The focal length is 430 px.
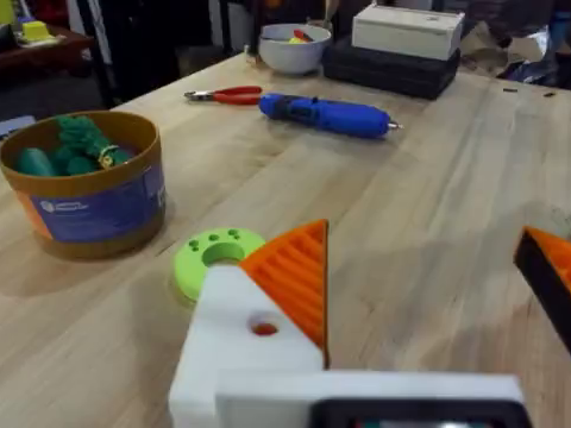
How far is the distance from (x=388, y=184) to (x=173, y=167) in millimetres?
279

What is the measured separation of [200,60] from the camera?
6.969 ft

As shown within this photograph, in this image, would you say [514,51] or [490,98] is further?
[514,51]

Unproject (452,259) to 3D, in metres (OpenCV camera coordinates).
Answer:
(0.167, 0.046, 0.421)

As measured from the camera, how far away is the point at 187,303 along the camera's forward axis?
38.3 centimetres

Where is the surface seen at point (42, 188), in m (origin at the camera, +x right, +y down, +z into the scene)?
(-0.197, -0.021, 0.370)

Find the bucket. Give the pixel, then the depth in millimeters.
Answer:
[88,183], 372 millimeters

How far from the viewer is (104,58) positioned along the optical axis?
2759 millimetres

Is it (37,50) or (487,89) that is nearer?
(487,89)

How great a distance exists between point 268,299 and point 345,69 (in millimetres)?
755

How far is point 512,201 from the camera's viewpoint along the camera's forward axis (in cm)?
50.4

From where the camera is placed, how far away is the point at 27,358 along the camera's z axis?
342 mm

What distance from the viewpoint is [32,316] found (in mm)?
376

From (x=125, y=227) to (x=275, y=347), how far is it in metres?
0.325

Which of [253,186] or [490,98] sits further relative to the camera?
[490,98]

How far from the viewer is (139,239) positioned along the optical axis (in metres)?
0.438

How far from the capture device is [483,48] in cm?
107.5

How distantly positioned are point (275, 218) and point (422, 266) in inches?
6.60
